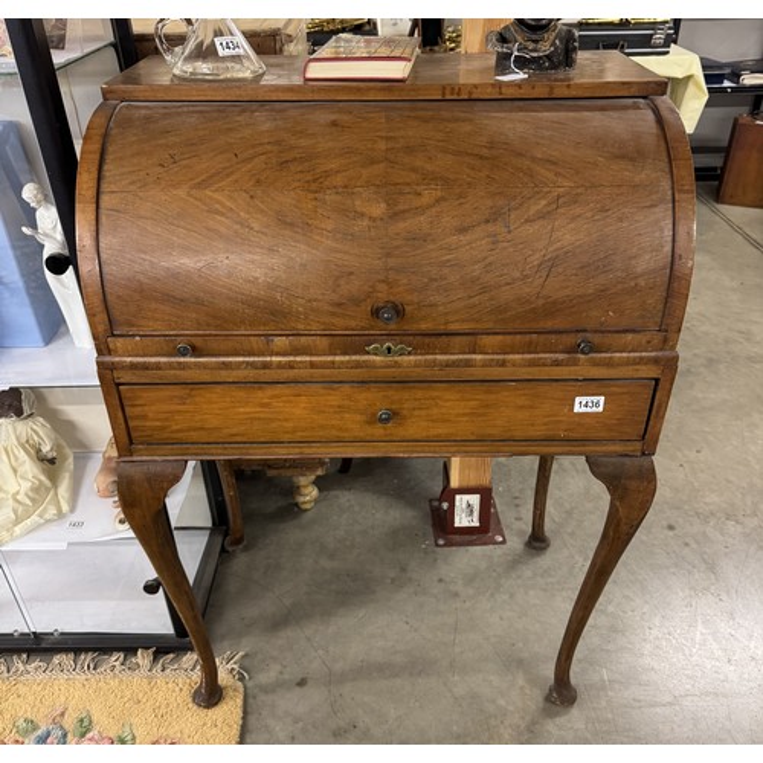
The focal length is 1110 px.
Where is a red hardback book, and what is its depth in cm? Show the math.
Position in the image: (363, 58)
Endpoints: (305, 63), (418, 51)
Size in pixels = √((418 − 305)² + (63 − 51)²) = 114 px
Real size ≈ 14.7 cm
Distance from the camera = focal length × real size ÷ size in pixels = 1110 × 14.7 ÷ 114 = 143.1 cm
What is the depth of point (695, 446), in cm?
243.9
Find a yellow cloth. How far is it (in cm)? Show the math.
Position in the image: (681, 81)
Endpoints: (666, 54), (701, 115)
Size in pixels = √((701 − 666)² + (115 − 54)²) = 70 px
Real size ≈ 21.6 cm
Distance from the camera = focal length × real size ÷ size in pixels = 1110 × 21.6 ÷ 70 = 342.5 cm
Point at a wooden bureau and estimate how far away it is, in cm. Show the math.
Position in the image: (385, 276)
Endpoints: (83, 286), (687, 272)
Size in pixels = √((687 − 83)² + (286 − 272)²) = 604 px
Real size ≈ 74.9 cm
Distance from the camera = focal length × real size ÷ size in pixels = 1110 × 74.9 ÷ 604 = 137.6 cm
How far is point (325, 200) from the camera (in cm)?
134.9
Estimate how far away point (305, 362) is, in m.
1.402
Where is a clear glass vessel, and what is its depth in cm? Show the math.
Position in the image: (209, 51)
Endpoints: (154, 35), (264, 66)
Size in pixels = √((264 − 154)² + (66 − 35)²) = 114 px
Real size ≈ 14.9 cm
Distance from the camera = focal length × real size ÷ size in pixels = 1110 × 14.9 ÷ 114 = 145.1 cm
